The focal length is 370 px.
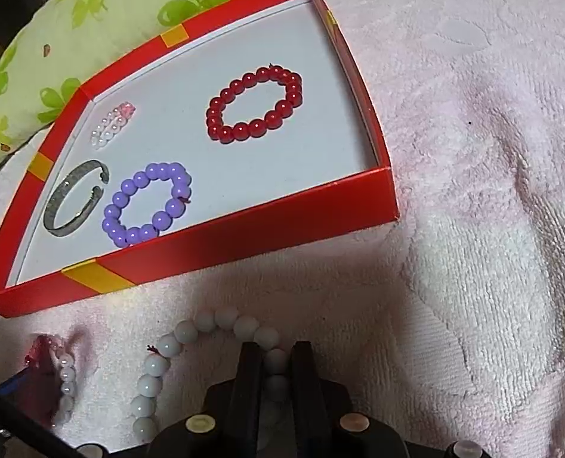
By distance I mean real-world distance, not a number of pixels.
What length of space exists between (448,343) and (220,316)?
86 millimetres

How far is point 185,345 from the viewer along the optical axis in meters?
0.142

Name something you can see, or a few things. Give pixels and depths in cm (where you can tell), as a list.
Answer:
- red tray (240,233): 14.0 cm
- purple bead bracelet (147,211)
- white bead bracelet (169,349)
- red bead bracelet (255,103)
- small pink-white bead bracelet (113,124)
- silver bangle (76,203)

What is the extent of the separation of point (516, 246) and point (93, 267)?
0.176m

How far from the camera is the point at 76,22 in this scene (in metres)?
0.358

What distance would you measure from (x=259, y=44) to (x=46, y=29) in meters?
0.355

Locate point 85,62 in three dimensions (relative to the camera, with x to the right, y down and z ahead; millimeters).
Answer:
(-238, -211, 371)

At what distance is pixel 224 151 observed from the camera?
19.8 centimetres

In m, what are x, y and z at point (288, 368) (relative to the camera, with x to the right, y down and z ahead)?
(0.002, 0.047, 0.116)

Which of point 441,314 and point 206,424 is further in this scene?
point 441,314

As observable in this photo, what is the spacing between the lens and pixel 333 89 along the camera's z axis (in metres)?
0.198

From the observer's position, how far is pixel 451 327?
10.9cm

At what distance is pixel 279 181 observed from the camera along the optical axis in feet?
0.560

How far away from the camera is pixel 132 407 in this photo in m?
0.127

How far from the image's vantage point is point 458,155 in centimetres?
15.0

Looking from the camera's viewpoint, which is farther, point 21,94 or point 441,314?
point 21,94

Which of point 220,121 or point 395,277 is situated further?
point 220,121

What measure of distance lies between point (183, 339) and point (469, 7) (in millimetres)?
301
